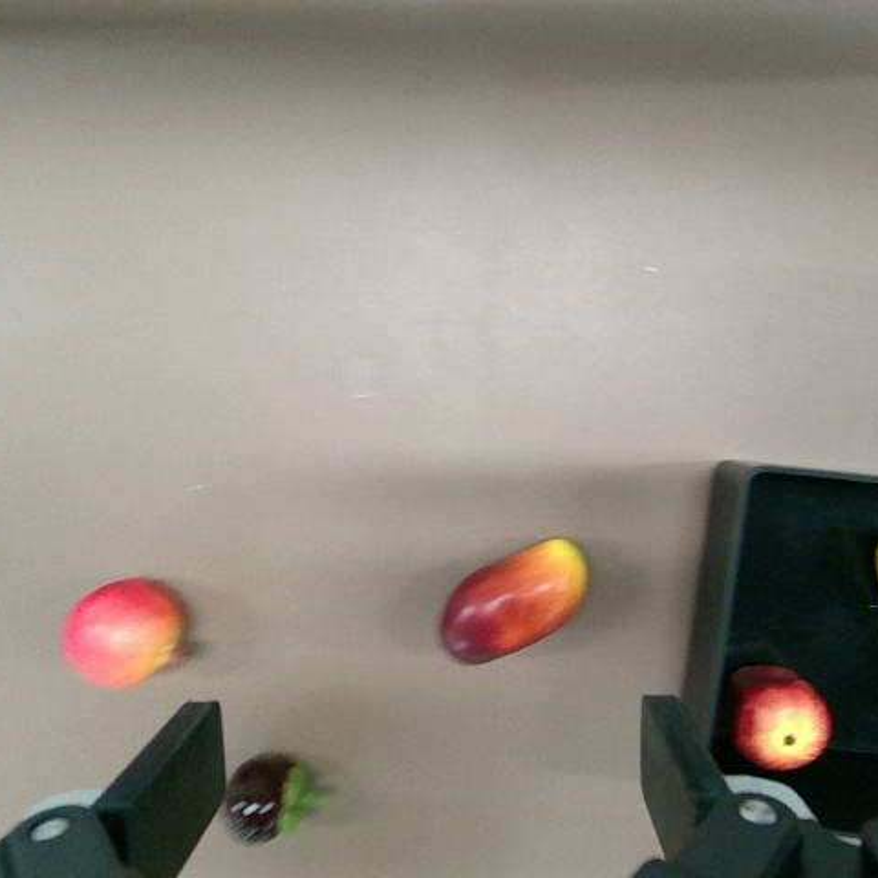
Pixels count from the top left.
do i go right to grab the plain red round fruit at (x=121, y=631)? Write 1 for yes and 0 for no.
0

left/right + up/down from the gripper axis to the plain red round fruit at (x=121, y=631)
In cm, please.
25.1 cm to the left, then 10.2 cm down.

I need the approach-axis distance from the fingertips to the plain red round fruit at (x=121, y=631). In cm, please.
33.7 cm.

